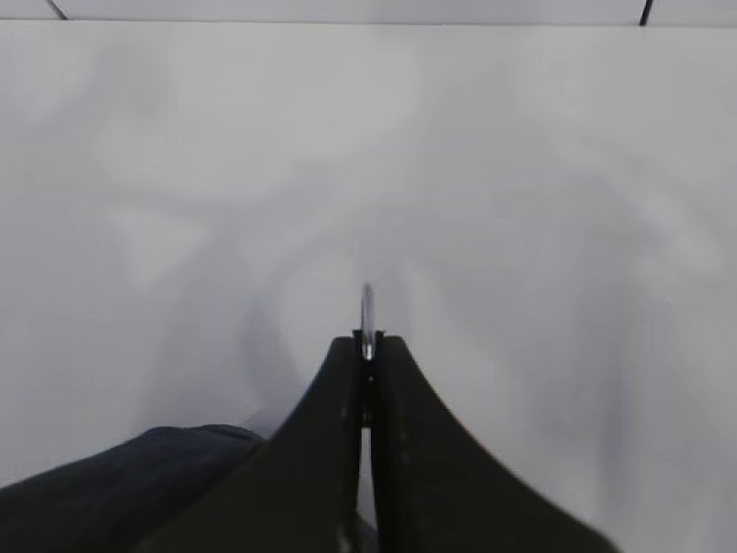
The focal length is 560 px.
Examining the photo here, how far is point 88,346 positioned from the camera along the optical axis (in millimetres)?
296

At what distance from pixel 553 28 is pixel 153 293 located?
0.265 meters

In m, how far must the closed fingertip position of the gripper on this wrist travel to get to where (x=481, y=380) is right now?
0.144

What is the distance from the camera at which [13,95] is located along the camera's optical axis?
382mm

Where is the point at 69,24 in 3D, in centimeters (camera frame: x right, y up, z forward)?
(-21.2, 16.2, 40.0)

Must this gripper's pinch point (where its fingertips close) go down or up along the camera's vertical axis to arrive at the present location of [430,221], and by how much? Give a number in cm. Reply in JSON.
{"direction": "up", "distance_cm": 4.3}

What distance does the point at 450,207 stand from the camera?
289 mm

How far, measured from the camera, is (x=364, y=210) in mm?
297

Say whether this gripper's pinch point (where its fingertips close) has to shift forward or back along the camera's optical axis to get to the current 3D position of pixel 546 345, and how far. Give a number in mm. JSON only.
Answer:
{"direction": "forward", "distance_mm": 132}

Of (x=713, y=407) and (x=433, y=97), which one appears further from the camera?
(x=433, y=97)

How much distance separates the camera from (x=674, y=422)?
0.233 meters

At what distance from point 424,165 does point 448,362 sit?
0.349 ft

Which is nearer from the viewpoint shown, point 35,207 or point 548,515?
point 548,515

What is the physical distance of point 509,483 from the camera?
0.225 ft

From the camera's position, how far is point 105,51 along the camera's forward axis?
38.2 cm

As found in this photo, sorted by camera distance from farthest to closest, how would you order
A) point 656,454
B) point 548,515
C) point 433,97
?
point 433,97, point 656,454, point 548,515

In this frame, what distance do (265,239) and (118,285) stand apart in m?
0.084

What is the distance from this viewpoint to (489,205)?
28.5 cm

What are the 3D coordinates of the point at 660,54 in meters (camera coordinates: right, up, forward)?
(0.154, 0.107, 0.304)

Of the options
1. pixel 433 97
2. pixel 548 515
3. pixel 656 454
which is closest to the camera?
pixel 548 515

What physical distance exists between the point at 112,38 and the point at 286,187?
18.4cm

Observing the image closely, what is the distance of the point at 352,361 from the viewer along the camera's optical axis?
10.3 cm

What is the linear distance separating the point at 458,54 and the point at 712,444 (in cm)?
23.2

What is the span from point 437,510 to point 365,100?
28.9 centimetres

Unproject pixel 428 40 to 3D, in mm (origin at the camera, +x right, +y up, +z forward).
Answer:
(34, 127, 335)

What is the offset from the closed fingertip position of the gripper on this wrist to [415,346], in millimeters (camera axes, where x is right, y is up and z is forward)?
(22, -17, 143)

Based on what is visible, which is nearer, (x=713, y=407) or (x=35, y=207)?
(x=713, y=407)
